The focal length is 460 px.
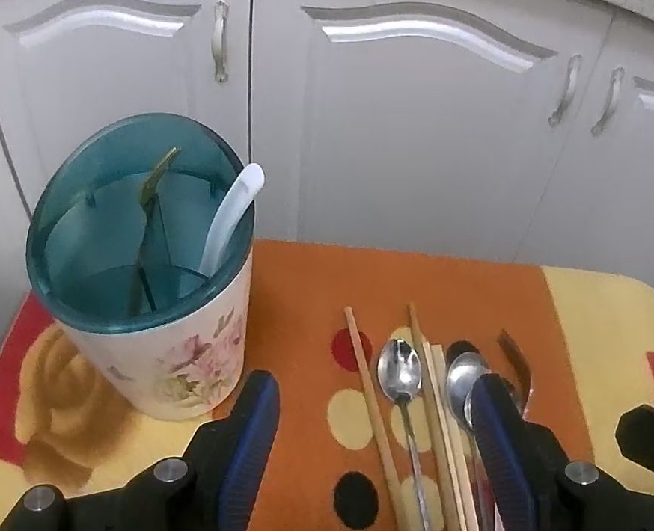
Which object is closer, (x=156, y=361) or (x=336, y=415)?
(x=156, y=361)

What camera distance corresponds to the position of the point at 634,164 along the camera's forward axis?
1.936ft

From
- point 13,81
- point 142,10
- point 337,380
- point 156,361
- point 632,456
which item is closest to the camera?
point 632,456

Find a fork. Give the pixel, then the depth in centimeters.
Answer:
(153, 206), 25.4 centimeters

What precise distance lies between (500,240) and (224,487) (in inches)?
28.44

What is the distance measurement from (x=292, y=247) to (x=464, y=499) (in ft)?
0.78

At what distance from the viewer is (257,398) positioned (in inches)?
4.26

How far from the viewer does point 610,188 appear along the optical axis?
62.7 centimetres

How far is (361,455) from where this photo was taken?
0.26m

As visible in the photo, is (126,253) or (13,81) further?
(13,81)

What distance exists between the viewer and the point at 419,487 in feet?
0.81

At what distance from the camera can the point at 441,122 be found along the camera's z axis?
1.916 feet

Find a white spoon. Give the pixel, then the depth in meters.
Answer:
(230, 221), 0.220 meters

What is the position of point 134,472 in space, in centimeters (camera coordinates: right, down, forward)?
(-12.0, 12.3, 24.2)

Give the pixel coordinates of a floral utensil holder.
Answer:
(156, 303)

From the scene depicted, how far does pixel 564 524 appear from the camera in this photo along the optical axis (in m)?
0.06

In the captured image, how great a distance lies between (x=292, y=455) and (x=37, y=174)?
70.8cm

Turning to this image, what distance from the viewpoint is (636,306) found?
362mm

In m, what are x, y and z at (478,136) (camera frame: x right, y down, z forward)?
(0.206, -0.180, 0.594)

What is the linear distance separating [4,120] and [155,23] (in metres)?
0.34
